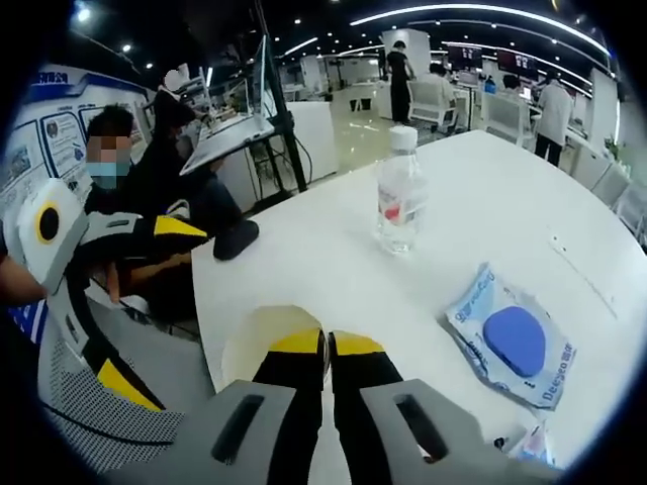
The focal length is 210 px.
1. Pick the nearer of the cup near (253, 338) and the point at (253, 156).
cup near (253, 338)
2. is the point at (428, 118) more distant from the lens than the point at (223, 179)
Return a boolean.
true
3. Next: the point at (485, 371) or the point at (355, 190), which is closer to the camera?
point at (485, 371)
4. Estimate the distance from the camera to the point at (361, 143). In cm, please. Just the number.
268.0
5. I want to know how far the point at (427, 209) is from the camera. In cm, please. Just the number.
37.0
